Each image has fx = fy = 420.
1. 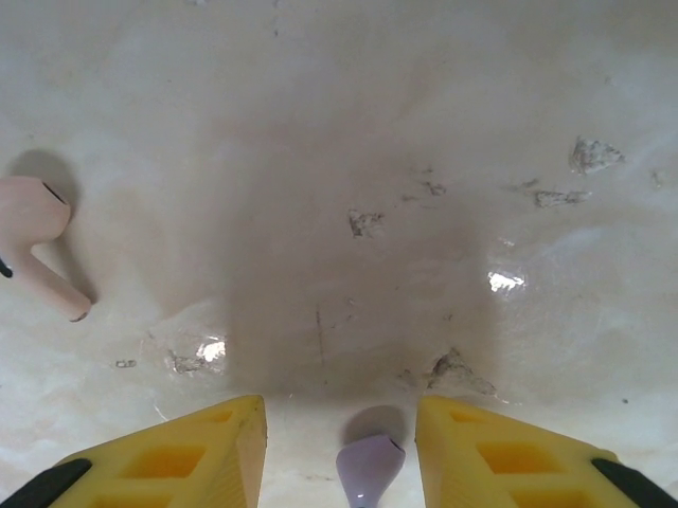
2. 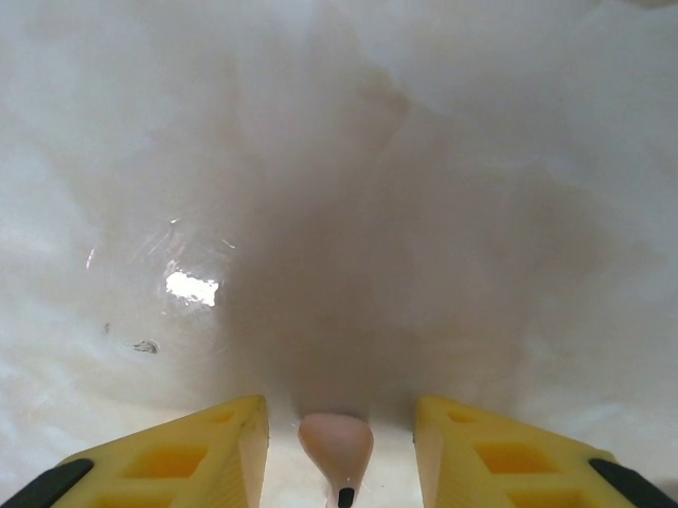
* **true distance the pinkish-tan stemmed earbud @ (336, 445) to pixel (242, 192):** 6 centimetres
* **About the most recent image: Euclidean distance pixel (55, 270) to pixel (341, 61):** 7 centimetres
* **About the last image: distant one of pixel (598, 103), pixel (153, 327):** pixel (153, 327)
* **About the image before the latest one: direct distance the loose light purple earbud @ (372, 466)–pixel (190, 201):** 7 centimetres
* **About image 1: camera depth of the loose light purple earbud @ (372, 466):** 10 centimetres
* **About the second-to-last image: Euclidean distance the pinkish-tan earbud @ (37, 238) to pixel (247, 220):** 4 centimetres
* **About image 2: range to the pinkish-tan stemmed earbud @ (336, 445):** 9 centimetres
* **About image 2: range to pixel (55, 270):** 9 centimetres
